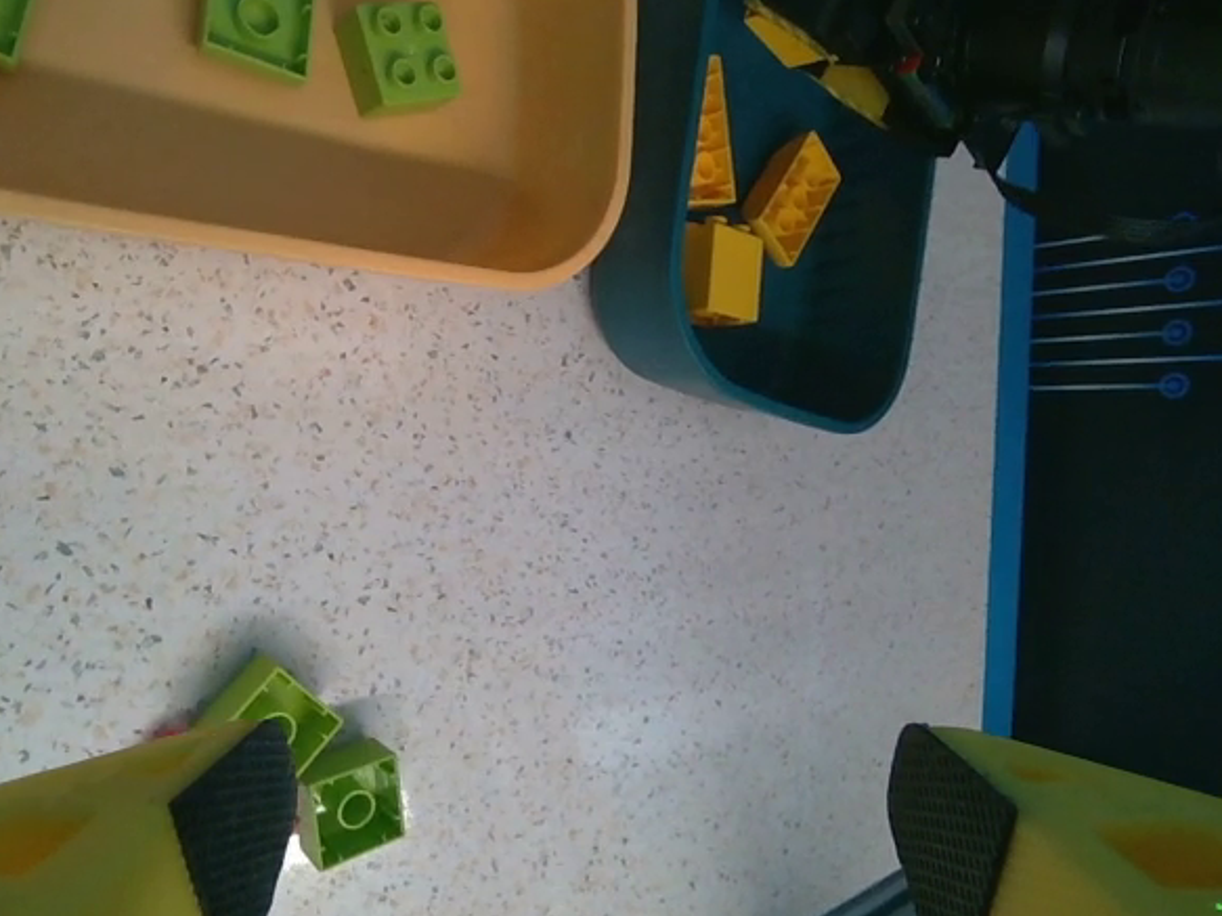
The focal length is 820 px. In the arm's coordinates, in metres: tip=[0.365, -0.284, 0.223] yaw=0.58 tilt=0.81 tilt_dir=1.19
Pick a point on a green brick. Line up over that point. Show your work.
Green brick: at (256, 5)
Where the gripper would land: (161, 554)
Gap right in the image ≈ 0.026 m
Gap up in the image ≈ 0.171 m
Image right, in the arm's axes = (cos(yaw), sin(yaw)) = (cos(0.58), sin(0.58)) = (0.836, 0.548)
Image up, in the arm's axes = (-sin(yaw), cos(yaw)) = (-0.548, 0.836)
Move = gap right × image right + gap up × image up = 0.026 × (0.836, 0.548) + 0.171 × (-0.548, 0.836) = (-0.072, 0.157) m
New position = tip + move = (0.365, -0.284) + (-0.072, 0.157) = (0.293, -0.127) m
Length of the move = √((-0.072)² + 0.157²) = 0.173 m
Lined up before the move (within 0.02 m)? 0.173 ≥ 0.02, so no
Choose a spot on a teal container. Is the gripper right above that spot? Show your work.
Teal container: at (820, 361)
Where the gripper would land: (161, 554)
Gap right in the image ≈ 0.305 m
Gap up in the image ≈ 0.074 m
Image right, in the arm's axes = (cos(yaw), sin(yaw)) = (cos(0.58), sin(0.58)) = (0.836, 0.548)
Image up, in the arm's axes = (-sin(yaw), cos(yaw)) = (-0.548, 0.836)
Move = gap right × image right + gap up × image up = 0.305 × (0.836, 0.548) + 0.074 × (-0.548, 0.836) = (0.214, 0.229) m
New position = tip + move = (0.365, -0.284) + (0.214, 0.229) = (0.579, -0.055) m
Length of the move = √(0.214² + 0.229²) = 0.313 m
Lined up (within 0.02 m)? 0.313 ≥ 0.02, so no
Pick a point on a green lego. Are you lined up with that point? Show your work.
Green lego: at (393, 42)
Where the gripper would land: (161, 554)
Gap right in the image ≈ 0.067 m
Gap up in the image ≈ 0.168 m
Image right, in the arm's axes = (cos(yaw), sin(yaw)) = (cos(0.58), sin(0.58)) = (0.836, 0.548)
Image up, in the arm's axes = (-sin(yaw), cos(yaw)) = (-0.548, 0.836)
Move = gap right × image right + gap up × image up = 0.067 × (0.836, 0.548) + 0.168 × (-0.548, 0.836) = (-0.036, 0.177) m
New position = tip + move = (0.365, -0.284) + (-0.036, 0.177) = (0.329, -0.107) m
Length of the move = √((-0.036)² + 0.177²) = 0.181 m
Lined up (within 0.02 m)? 0.181 ≥ 0.02, so no
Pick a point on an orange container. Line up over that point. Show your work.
Orange container: at (122, 131)
Where the gripper would land: (161, 554)
Gap right in the image ≈ -0.010 m
Gap up in the image ≈ 0.127 m
Image right, in the arm's axes = (cos(yaw), sin(yaw)) = (cos(0.58), sin(0.58)) = (0.836, 0.548)
Image up, in the arm's axes = (-sin(yaw), cos(yaw)) = (-0.548, 0.836)
Move = gap right × image right + gap up × image up = -0.010 × (0.836, 0.548) + 0.127 × (-0.548, 0.836) = (-0.078, 0.101) m
New position = tip + move = (0.365, -0.284) + (-0.078, 0.101) = (0.287, -0.183) m
Length of the move = √((-0.078)² + 0.101²) = 0.128 m
Lined up before the move (within 0.02 m)? 0.128 ≥ 0.02, so no
